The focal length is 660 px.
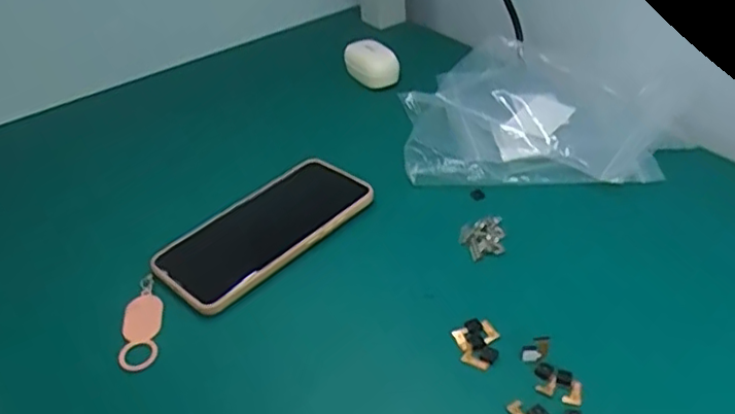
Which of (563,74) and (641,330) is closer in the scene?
(641,330)

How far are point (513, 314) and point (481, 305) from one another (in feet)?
0.067

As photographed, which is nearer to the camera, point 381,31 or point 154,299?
point 154,299

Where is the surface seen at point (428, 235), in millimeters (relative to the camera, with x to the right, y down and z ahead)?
(44, 21, 478)

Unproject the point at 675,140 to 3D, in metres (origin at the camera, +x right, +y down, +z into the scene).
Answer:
(0.249, -0.054, 0.531)

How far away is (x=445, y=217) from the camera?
0.495 metres

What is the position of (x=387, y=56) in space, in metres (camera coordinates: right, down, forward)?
(0.020, -0.153, 0.662)

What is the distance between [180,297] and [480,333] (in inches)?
7.75

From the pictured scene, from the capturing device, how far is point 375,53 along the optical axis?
2.173 ft

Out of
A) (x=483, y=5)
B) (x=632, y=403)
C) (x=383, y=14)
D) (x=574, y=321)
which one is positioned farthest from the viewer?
(x=483, y=5)

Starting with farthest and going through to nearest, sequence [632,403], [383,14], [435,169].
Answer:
1. [383,14]
2. [435,169]
3. [632,403]

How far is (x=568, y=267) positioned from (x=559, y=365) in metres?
0.089

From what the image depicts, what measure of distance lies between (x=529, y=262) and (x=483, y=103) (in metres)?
0.197

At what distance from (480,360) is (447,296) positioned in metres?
0.054

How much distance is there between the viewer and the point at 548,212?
0.489m

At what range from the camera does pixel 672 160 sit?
525 mm

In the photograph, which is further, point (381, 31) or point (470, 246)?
point (381, 31)

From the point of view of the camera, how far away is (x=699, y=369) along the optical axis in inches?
15.69

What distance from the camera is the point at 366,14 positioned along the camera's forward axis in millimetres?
793

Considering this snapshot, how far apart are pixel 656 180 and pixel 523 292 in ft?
0.548

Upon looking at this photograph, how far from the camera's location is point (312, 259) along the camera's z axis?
465 millimetres

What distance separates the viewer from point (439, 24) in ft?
3.041

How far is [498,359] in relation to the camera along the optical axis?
0.389 m
